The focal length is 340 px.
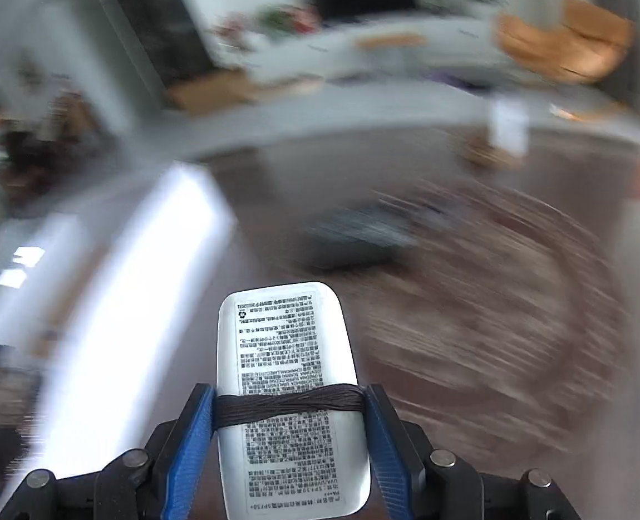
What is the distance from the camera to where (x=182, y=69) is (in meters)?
2.898

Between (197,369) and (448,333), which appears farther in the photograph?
(197,369)

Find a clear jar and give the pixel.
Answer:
(506, 131)

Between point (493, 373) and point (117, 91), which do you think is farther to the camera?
point (117, 91)

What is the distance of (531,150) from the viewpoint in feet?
1.357

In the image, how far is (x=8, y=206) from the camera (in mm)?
2859

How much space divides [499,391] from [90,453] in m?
0.346

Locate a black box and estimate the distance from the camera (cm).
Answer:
[358,237], 31.7 cm

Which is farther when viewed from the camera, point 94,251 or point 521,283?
point 94,251

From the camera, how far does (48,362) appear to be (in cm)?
35.6

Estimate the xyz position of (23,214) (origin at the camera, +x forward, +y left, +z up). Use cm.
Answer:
(294.8, 348.7, 70.1)

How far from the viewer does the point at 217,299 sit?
358 millimetres

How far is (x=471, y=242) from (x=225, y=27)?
322.8 cm

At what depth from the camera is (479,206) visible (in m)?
0.359

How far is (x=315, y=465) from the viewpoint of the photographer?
9.1 cm

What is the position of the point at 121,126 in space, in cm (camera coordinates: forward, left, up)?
(362.7, 246.3, 181.0)

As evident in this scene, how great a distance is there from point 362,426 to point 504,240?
0.941 ft

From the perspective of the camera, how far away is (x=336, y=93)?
233.3 cm

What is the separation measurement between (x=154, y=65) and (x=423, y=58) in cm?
259.8
